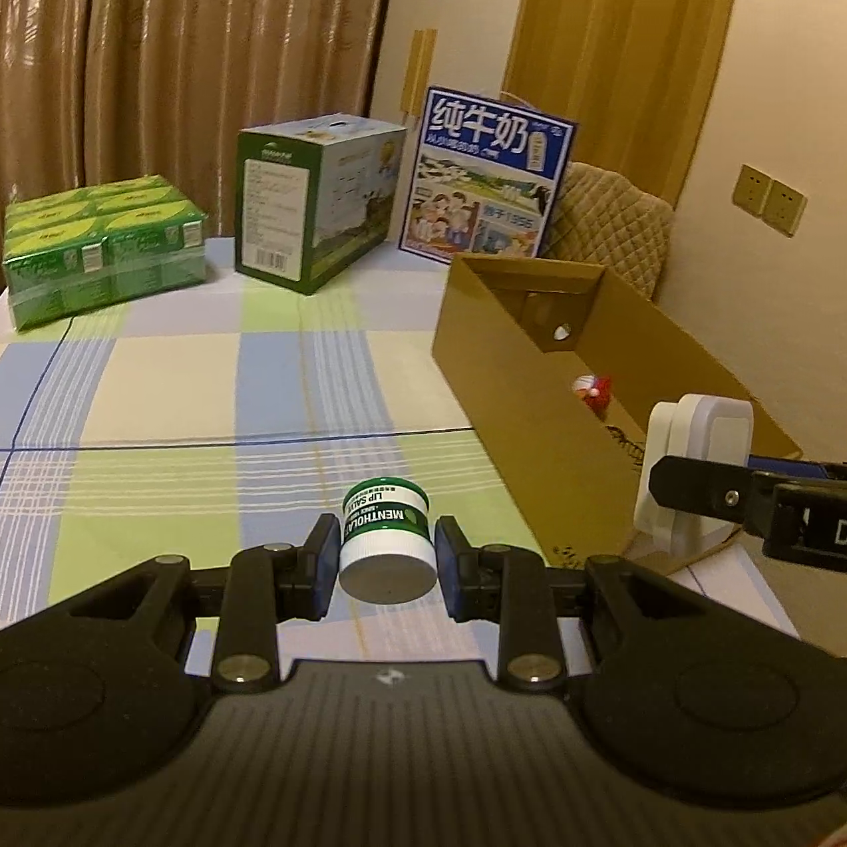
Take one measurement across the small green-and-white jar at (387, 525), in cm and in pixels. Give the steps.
Actual span ≈ 4.1 cm
Endpoints: (387, 476), (387, 605)
Apparent span = 605 - 476 = 129 px
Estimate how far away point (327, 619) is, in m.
0.30
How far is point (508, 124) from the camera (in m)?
0.61
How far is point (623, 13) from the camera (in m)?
0.60
